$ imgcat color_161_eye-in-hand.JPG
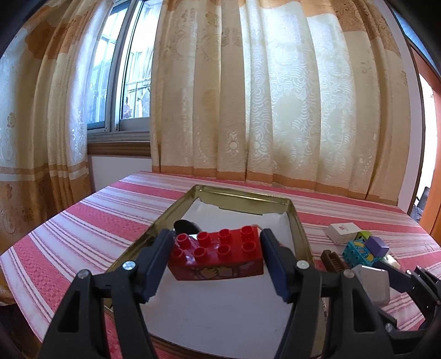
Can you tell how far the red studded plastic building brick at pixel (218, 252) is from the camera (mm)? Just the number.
98
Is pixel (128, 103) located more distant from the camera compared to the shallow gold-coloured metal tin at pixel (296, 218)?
Yes
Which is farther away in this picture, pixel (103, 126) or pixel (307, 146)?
pixel (103, 126)
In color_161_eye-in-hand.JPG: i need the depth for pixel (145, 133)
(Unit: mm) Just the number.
649
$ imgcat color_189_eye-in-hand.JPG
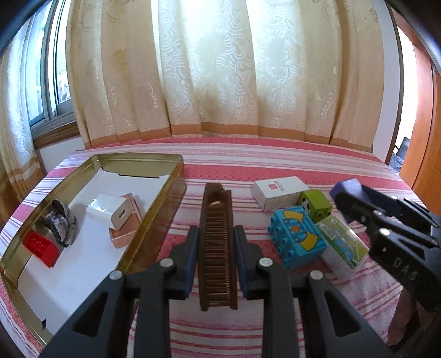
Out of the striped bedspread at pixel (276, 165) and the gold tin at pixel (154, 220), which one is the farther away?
striped bedspread
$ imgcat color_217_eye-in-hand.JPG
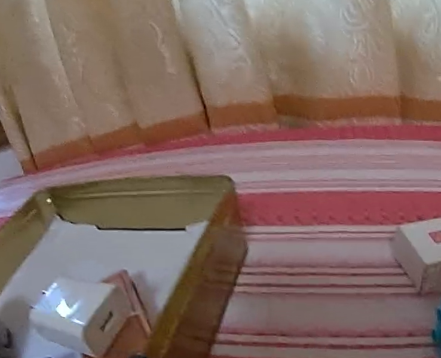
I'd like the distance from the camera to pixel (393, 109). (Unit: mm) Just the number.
419
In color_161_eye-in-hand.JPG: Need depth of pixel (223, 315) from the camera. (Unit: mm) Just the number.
135
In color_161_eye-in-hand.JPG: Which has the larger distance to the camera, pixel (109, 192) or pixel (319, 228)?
pixel (109, 192)
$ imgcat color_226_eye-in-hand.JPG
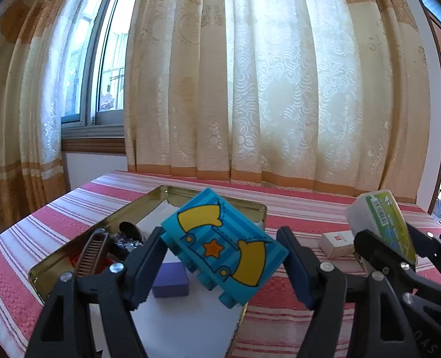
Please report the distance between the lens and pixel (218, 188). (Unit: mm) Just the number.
491
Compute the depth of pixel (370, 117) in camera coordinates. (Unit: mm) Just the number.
408
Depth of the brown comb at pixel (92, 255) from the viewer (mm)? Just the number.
153
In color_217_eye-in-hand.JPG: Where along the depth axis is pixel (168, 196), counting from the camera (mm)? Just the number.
268
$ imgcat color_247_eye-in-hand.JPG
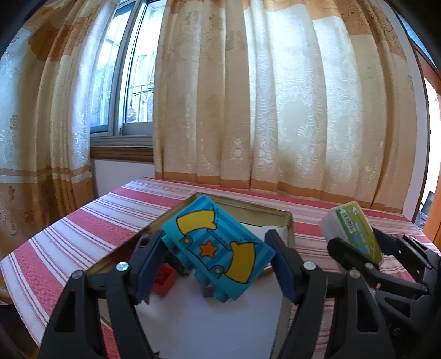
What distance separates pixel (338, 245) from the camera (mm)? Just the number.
105
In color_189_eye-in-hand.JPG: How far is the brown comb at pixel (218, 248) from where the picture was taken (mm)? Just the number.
106
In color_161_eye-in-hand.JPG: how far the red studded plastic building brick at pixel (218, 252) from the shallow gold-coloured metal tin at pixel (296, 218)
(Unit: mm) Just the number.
193
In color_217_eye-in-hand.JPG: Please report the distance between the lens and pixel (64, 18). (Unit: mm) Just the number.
421
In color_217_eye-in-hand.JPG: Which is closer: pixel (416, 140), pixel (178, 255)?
pixel (178, 255)
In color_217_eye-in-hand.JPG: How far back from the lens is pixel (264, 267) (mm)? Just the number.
233
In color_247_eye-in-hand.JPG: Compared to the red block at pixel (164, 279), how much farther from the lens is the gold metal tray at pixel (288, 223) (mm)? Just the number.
120
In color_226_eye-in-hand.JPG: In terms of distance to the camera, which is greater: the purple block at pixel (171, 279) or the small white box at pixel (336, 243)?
small white box
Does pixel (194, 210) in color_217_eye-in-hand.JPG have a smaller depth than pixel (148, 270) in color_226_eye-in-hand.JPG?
No
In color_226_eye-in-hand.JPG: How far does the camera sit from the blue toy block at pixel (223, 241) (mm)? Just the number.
93
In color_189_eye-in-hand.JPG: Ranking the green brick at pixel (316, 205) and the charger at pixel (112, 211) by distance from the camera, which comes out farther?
green brick
